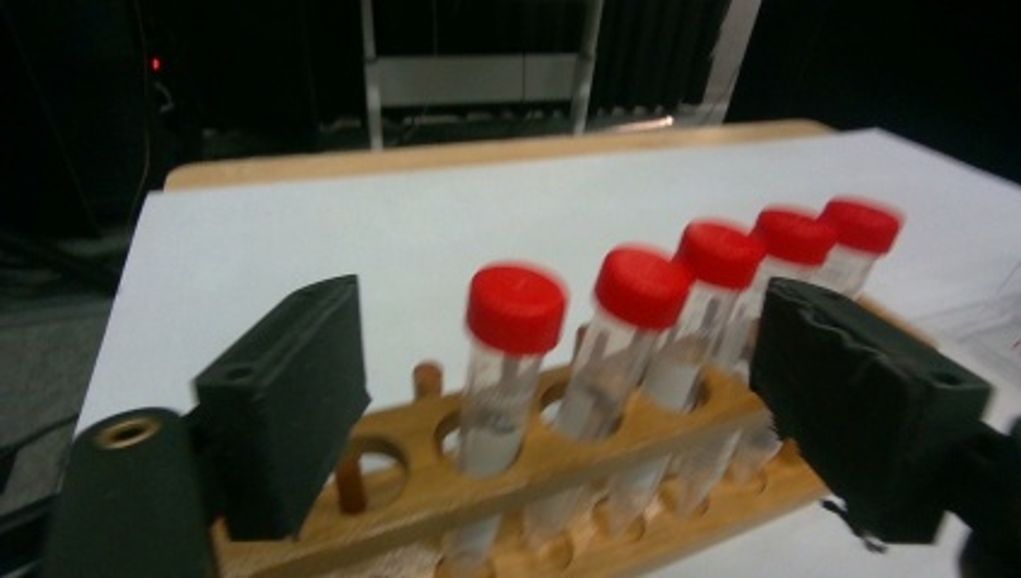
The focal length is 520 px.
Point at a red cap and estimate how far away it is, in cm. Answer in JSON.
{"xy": [516, 295], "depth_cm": 10.3}
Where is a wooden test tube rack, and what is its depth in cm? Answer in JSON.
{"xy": [420, 499], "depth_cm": 11.9}
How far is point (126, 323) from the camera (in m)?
0.277
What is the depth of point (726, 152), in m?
0.558
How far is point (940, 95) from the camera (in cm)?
101.5
